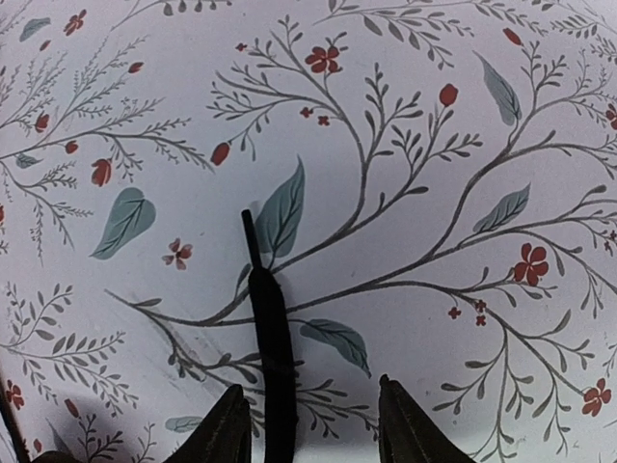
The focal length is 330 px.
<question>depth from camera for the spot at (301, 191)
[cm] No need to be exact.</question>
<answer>11</answer>
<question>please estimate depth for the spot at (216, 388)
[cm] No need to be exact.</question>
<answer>10</answer>
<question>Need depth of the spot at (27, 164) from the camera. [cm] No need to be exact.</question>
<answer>12</answer>
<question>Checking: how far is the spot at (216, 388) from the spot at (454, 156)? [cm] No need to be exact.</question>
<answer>11</answer>
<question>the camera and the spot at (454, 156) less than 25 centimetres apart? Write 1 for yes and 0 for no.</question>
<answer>1</answer>
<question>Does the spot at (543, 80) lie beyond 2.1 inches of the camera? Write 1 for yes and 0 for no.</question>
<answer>1</answer>
